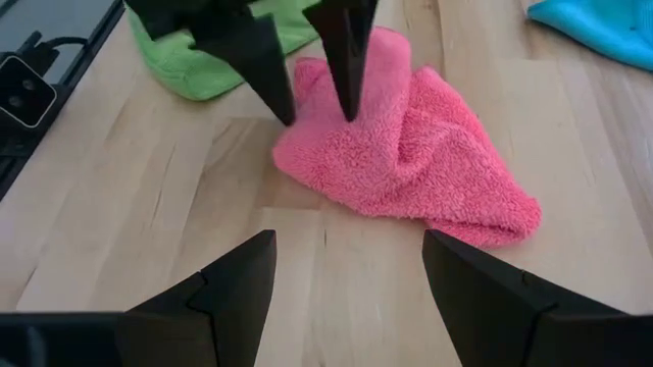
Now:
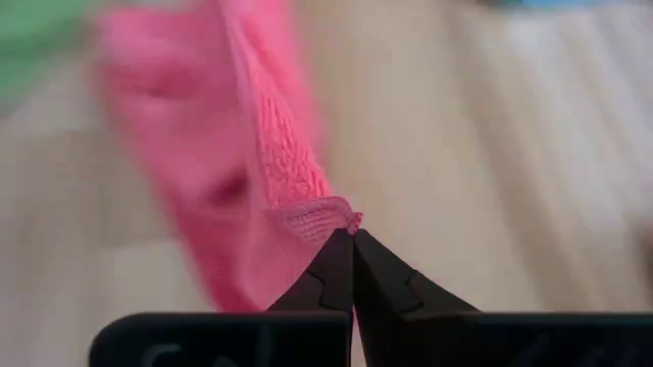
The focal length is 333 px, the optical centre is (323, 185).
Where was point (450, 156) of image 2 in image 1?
[588, 199]
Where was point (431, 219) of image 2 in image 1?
[559, 253]
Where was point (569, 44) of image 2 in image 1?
out of view
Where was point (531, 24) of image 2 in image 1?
out of view
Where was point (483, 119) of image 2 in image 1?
[631, 173]
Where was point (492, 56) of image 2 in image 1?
[648, 118]
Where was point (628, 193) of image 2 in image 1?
out of view
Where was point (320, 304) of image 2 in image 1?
on the gripper
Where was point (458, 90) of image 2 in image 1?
[603, 142]
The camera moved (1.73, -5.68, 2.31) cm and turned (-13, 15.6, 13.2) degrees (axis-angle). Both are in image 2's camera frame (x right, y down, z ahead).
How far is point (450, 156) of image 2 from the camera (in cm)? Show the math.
Match in image 1: (588, 199)
Lens distortion: small
With the camera's turn undone = (588, 199) rotated by (13, -15.6, -13.2) degrees = (459, 82)
Parallax in y = 82 - 156 = -74 px
Pixels from centre = 82 - 185 = -103 px
Depth = (focal length * move down - pixels from centre * move ahead) / parallax = (333 * (-5.68) - (-103) * 2.31) / (-74) = (-1891.44 - (-237.93)) / (-74) = -1653.51 / (-74) = 22.3 cm
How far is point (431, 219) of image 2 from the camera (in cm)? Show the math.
Match in image 1: (559, 253)
Lens distortion: small
With the camera's turn undone = (559, 253) rotated by (13, -15.6, -13.2) degrees = (442, 135)
Parallax in y = 135 - 219 = -84 px
Pixels from centre = 135 - 185 = -50 px
Depth = (focal length * move down - pixels from centre * move ahead) / parallax = (333 * (-5.68) - (-50) * 2.31) / (-84) = (-1891.44 - (-115.5)) / (-84) = -1775.94 / (-84) = 21.1 cm
